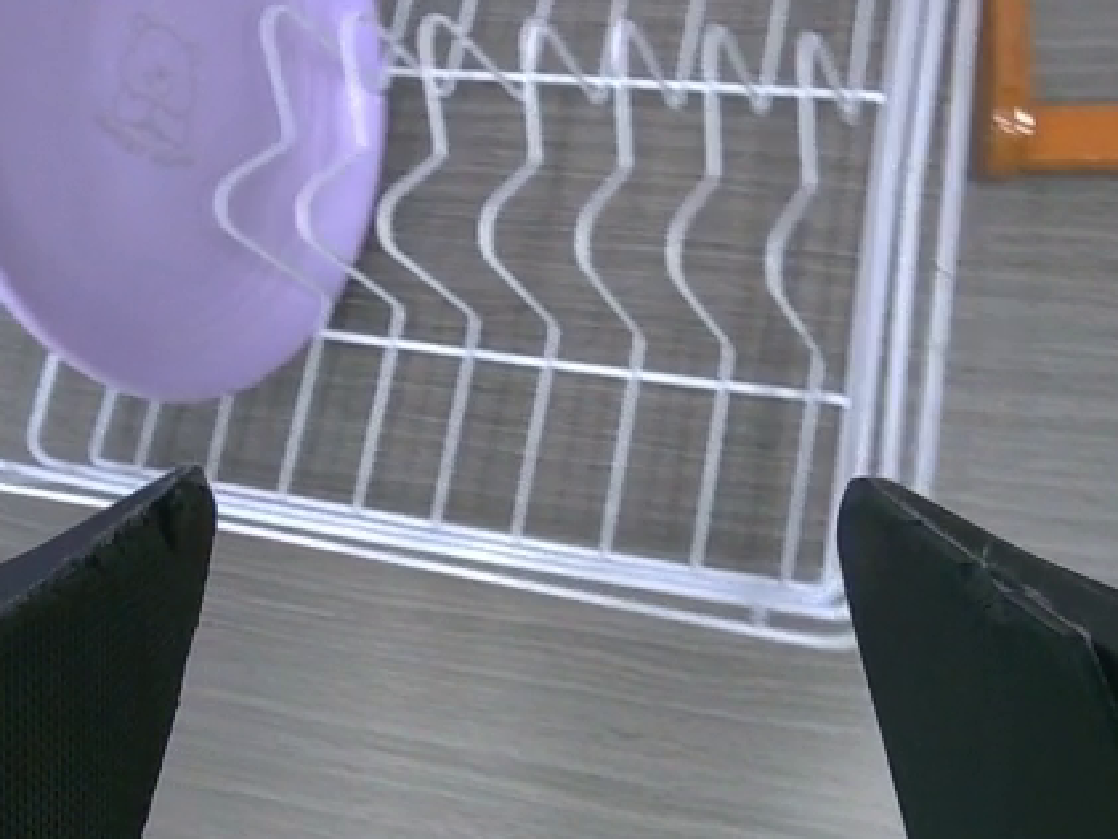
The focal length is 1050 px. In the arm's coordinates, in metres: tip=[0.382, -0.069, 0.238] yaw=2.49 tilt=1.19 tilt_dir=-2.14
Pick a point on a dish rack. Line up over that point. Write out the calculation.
Dish rack: at (643, 311)
Spot straight below the gripper: (670, 616)
Gap right in the image: about -0.005 m
Gap up in the image: about 0.108 m
Image right, in the arm's axes = (cos(yaw), sin(yaw)) = (cos(2.49), sin(2.49)) = (-0.795, 0.606)
Image up, in the arm's axes = (-sin(yaw), cos(yaw)) = (-0.606, -0.795)
Move = gap right * image right + gap up * image up = -0.005 * (-0.795, 0.606) + 0.108 * (-0.606, -0.795) = (-0.061, -0.089) m
New position = tip + move = (0.382, -0.069) + (-0.061, -0.089) = (0.321, -0.158) m
Distance to move = sqrt((-0.061)^2 + (-0.089)^2) = 0.108 m
Already lined up (within 0.02 m)? 0.108 >= 0.02, so no
